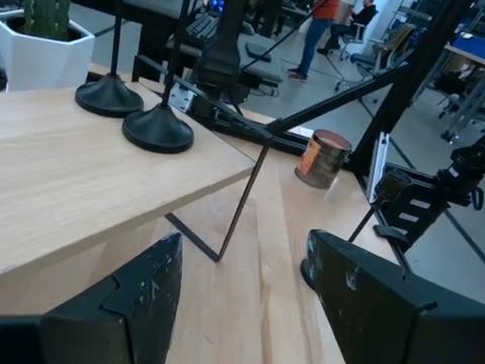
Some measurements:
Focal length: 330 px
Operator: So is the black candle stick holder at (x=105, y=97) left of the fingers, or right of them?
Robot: Left
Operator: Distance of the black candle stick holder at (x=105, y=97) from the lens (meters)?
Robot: 0.318 m
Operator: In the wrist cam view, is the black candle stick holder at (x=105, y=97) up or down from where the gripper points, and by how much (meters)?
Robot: 0.027 m up
